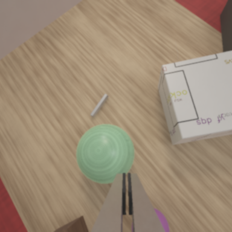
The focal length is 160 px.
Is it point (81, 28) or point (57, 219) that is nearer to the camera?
point (57, 219)

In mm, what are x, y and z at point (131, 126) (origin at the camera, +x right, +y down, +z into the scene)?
(22, 15, 226)

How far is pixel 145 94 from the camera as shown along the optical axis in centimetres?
23.6

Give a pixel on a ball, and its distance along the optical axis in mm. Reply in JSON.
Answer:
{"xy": [104, 153], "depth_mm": 155}

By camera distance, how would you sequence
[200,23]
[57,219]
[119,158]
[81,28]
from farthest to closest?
[81,28] → [200,23] → [57,219] → [119,158]

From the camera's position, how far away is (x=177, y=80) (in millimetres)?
174

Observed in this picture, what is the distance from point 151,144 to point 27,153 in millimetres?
179

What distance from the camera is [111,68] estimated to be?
0.845ft

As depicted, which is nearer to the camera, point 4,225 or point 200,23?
point 4,225

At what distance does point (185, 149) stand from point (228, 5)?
216 millimetres

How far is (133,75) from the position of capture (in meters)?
0.248

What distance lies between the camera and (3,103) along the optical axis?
0.272 m

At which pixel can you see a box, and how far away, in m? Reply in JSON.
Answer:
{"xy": [219, 95], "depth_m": 0.162}

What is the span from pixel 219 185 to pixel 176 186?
0.164 feet

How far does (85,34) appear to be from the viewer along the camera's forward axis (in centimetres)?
28.6

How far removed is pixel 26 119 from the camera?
10.08 inches

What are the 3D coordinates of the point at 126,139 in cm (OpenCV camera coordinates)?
(1.1, 2.5, 17.1)

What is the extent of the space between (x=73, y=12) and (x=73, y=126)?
22.0cm

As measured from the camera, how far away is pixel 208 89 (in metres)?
0.166
